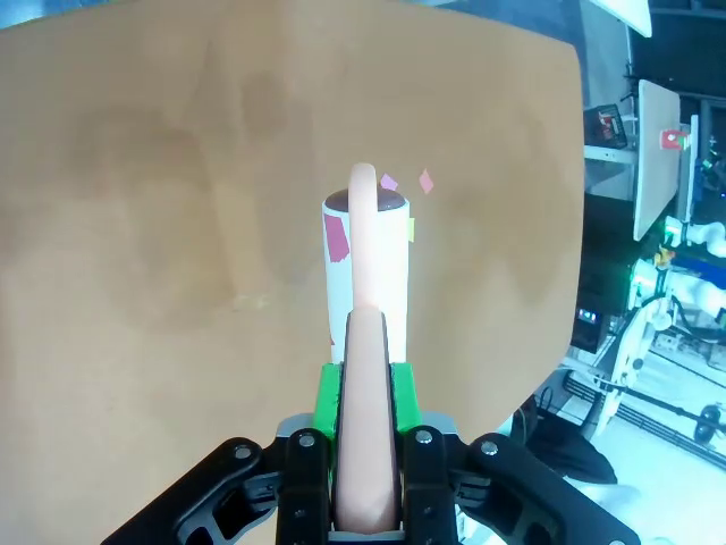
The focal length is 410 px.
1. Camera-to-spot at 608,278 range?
About 57.7 in.
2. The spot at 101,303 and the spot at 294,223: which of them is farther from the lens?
The spot at 294,223.
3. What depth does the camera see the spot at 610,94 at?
About 104.3 in.
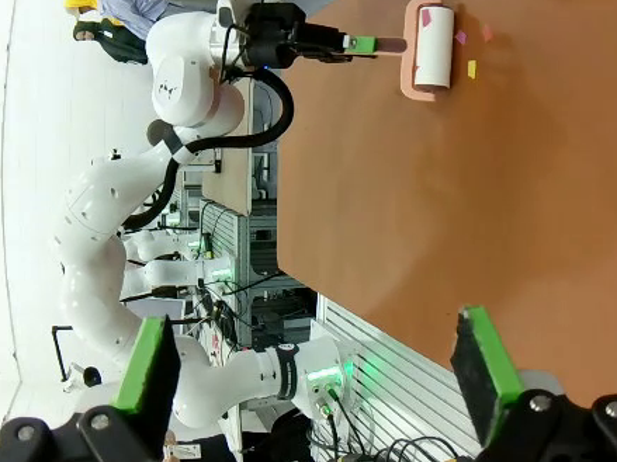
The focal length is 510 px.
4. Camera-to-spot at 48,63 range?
About 130.1 in.
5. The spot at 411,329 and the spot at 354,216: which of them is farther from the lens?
The spot at 354,216.
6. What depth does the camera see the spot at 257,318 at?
About 97.9 in.
